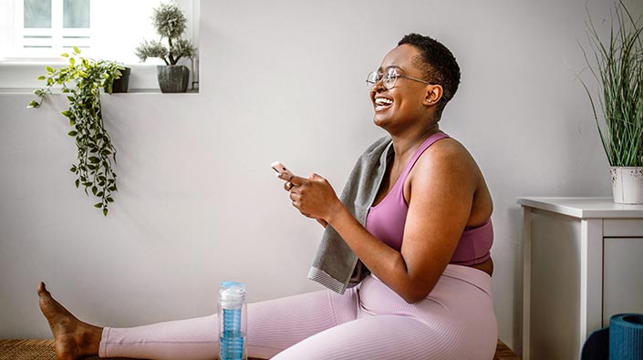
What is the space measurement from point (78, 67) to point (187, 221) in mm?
605

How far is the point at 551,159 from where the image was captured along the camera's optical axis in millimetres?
2033

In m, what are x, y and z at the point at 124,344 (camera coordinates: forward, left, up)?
(1.63, 0.54, -0.45)

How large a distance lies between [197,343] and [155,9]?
1083mm

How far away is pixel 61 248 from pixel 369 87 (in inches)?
45.7

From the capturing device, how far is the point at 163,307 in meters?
2.01

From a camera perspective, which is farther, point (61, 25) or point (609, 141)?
point (61, 25)

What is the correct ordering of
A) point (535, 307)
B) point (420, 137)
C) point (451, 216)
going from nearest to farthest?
1. point (451, 216)
2. point (420, 137)
3. point (535, 307)

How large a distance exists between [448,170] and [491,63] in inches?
31.5

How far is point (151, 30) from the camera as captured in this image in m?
2.09

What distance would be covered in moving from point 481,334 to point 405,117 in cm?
56

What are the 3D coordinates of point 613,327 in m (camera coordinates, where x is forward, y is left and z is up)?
(1.50, -0.73, -0.37)

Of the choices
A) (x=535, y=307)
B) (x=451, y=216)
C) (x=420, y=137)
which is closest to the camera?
(x=451, y=216)

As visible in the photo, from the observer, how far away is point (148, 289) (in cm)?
201

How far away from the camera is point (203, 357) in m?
1.61

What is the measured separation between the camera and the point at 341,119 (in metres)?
2.00

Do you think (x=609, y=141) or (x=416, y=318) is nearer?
(x=416, y=318)

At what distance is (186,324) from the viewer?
1640 millimetres

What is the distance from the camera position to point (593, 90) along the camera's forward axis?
6.66ft

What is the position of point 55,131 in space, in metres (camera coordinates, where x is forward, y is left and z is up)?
(1.97, 0.88, 0.16)

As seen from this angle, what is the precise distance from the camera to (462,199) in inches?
52.9

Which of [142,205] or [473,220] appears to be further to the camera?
[142,205]

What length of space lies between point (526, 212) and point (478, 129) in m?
0.32
